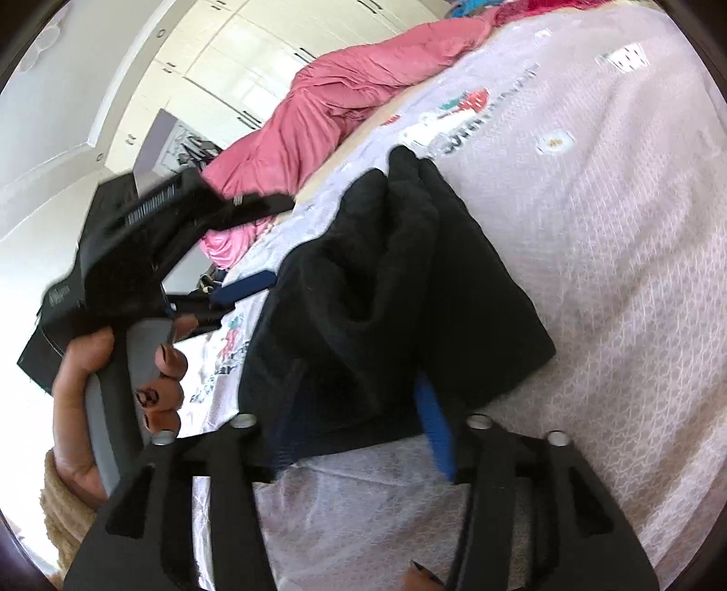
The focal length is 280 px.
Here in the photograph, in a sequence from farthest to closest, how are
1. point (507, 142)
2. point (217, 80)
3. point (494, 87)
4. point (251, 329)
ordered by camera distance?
1. point (217, 80)
2. point (251, 329)
3. point (494, 87)
4. point (507, 142)

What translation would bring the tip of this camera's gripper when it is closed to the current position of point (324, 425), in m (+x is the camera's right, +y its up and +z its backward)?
(-0.021, -0.031, -0.007)

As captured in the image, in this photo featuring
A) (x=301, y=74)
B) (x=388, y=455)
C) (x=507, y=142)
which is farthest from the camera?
(x=301, y=74)

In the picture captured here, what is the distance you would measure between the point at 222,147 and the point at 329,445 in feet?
9.580

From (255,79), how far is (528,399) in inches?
113.06

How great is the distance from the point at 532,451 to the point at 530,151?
0.209m

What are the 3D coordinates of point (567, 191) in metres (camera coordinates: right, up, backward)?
(0.124, 0.064, -0.124)

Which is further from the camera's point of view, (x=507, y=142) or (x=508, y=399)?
(x=507, y=142)

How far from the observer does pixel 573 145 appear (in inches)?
5.18

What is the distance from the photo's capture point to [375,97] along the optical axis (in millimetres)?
927

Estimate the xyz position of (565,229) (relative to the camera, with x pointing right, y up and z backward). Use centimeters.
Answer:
(10.9, 3.7, -11.7)

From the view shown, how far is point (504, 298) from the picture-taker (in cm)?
10.8

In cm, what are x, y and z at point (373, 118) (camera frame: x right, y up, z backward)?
(4.5, 65.7, -86.8)

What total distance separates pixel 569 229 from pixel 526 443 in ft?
0.367

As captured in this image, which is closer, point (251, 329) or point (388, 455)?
point (388, 455)

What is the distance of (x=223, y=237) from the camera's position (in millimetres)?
1284

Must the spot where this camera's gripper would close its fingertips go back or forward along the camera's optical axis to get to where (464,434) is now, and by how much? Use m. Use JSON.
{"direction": "back", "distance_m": 0.060}

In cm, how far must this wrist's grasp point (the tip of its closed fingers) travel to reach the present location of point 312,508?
10.6

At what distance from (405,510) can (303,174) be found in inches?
47.17

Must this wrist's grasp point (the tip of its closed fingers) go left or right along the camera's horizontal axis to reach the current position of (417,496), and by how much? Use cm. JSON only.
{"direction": "right", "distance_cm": 2.4}

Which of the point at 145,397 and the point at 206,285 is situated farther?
the point at 206,285

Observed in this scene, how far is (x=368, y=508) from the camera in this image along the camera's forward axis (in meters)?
0.115

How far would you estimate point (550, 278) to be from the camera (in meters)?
0.112

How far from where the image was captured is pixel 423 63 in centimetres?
62.0

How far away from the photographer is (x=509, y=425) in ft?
0.298

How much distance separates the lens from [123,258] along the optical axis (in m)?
0.103

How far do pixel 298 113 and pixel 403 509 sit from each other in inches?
48.93
